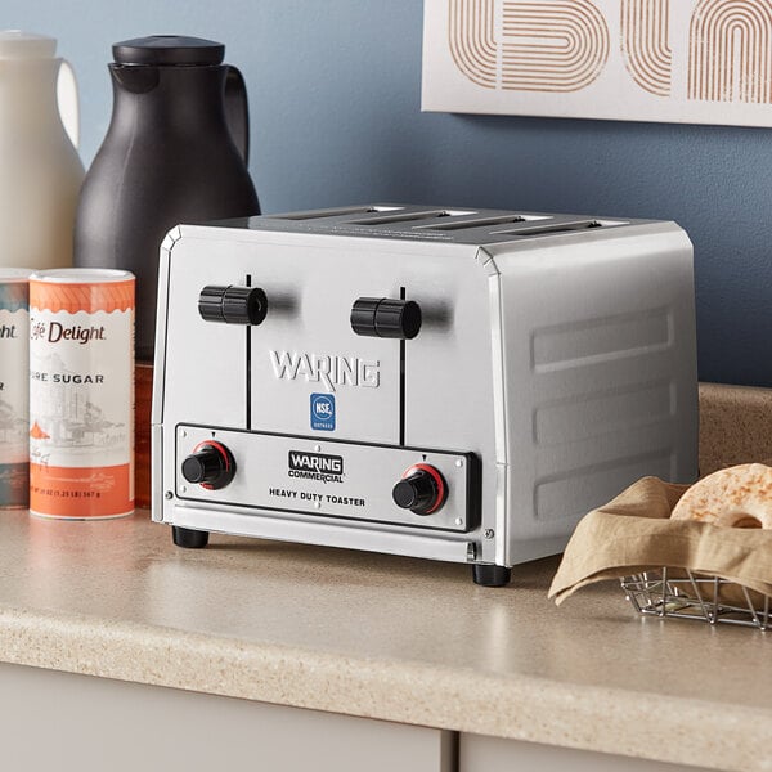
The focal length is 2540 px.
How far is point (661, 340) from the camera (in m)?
1.76
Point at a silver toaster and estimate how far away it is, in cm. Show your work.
Pixel: (418, 378)
Edges: (156, 394), (692, 359)
Apparent size = √((692 - 156)² + (394 - 359)²) = 537 px
True size ≈ 35.9 cm
Depth = focal length · true size / apparent size = 2540 · 35.9 / 537 = 169.8 cm
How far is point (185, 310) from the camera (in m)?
1.75
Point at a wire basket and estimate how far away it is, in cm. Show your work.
Pixel: (696, 598)
Edges: (622, 584), (771, 611)
Apparent size = √((771 - 622)² + (611 - 584)²) = 151 px
True size ≈ 9.6 cm
Depth = focal length · true size / apparent size = 2540 · 9.6 / 151 = 161.5 cm
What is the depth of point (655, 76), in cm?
194.0
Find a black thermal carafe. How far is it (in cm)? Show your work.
Pixel: (162, 161)
Edges: (137, 357), (198, 40)
Apparent size = √((198 - 137)² + (357 - 40)²) = 323 px
True size ≈ 24.5 cm
Depth = focal length · true size / apparent size = 2540 · 24.5 / 323 = 192.7 cm
